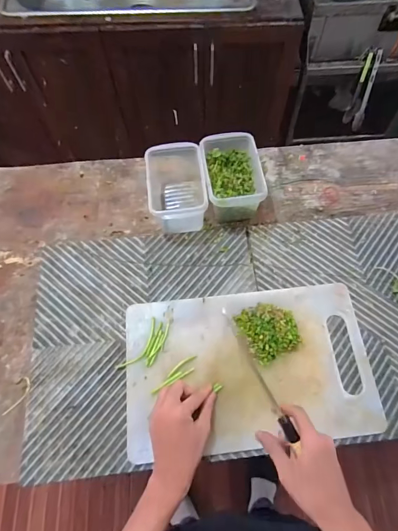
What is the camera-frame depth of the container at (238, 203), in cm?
70.2
